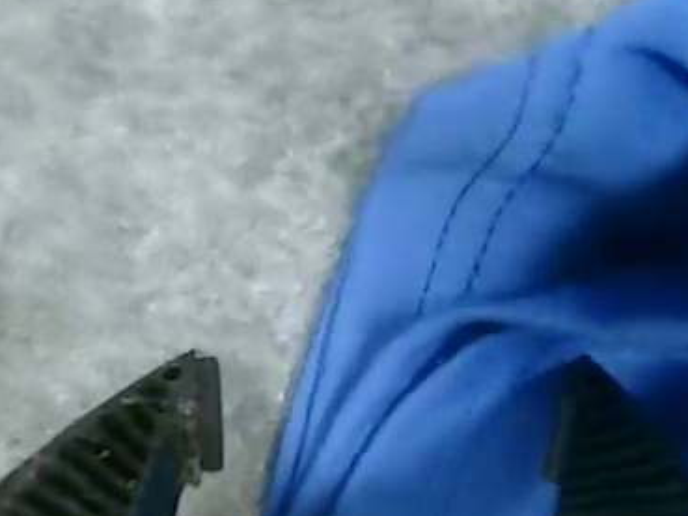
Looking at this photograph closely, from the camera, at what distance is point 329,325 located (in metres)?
0.117

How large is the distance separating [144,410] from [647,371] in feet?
0.224

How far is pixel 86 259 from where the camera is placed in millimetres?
112

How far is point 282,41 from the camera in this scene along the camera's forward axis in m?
0.102

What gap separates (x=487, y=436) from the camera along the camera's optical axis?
11.9cm

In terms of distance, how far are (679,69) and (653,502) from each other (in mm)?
48

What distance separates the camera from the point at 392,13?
0.102m

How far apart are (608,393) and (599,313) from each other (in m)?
0.019

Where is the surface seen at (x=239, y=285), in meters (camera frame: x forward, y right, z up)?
(0.117, -0.014, -0.004)

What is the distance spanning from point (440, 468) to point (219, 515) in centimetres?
3.7

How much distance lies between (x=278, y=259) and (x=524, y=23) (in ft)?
0.142

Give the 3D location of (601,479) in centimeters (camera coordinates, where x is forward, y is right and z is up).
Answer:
(10.0, 2.9, -2.6)

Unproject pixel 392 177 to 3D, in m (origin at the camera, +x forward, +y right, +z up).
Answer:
(0.107, 0.006, 0.010)

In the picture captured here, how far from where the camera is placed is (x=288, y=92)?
10.5 centimetres

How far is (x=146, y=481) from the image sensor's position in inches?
3.95

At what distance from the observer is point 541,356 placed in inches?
4.46

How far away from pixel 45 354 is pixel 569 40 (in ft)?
0.264

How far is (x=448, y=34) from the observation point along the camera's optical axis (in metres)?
0.104
